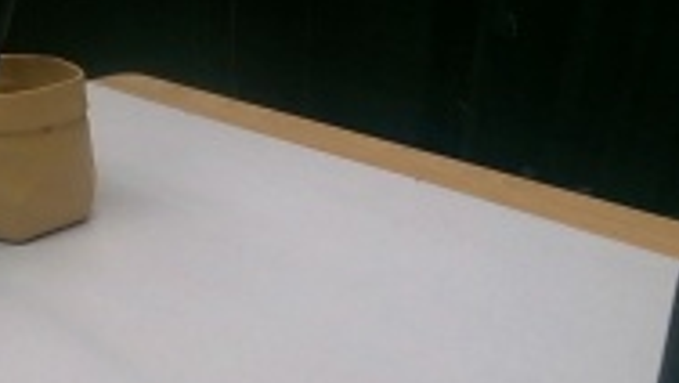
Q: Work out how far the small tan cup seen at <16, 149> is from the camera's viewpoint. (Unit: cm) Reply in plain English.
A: In camera coordinates, the small tan cup seen at <16, 149> has a depth of 35.3 cm.
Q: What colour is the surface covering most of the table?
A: White
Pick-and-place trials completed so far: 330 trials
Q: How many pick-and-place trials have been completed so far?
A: 330 trials
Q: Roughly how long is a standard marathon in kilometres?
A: A standard marathon is about 42.2 kilometres long.
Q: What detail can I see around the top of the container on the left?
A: A raised, cuff-like band
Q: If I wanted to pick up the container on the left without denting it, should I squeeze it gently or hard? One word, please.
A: Gently
